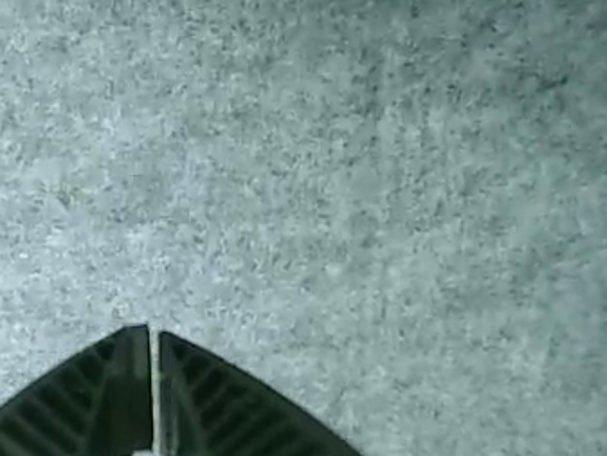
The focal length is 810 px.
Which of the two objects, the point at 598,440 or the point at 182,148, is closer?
the point at 182,148

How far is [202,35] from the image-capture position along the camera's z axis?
0.655 ft

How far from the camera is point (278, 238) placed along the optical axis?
218mm

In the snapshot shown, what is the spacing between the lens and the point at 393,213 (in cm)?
21.8

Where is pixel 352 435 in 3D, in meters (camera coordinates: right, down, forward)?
(0.014, 0.059, 0.239)

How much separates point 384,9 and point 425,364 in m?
0.097

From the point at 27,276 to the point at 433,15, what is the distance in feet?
0.413

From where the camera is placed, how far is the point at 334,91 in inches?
8.13

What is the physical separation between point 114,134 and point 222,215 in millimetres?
36

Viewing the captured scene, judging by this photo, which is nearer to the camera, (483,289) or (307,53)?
(307,53)

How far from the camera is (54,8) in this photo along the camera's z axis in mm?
195

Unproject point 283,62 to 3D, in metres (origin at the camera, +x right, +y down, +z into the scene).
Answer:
(-0.005, -0.041, 0.203)

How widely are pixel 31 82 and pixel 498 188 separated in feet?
0.403

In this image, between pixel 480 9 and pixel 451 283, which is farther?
pixel 451 283

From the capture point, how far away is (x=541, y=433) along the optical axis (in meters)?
0.240

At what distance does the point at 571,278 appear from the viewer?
8.92 inches

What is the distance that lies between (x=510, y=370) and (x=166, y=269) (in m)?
0.098

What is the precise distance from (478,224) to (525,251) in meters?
0.015

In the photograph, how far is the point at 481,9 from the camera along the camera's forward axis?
0.664 feet

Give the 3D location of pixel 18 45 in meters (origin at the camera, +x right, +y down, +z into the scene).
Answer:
(-0.071, -0.046, 0.197)

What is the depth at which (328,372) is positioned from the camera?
0.760ft
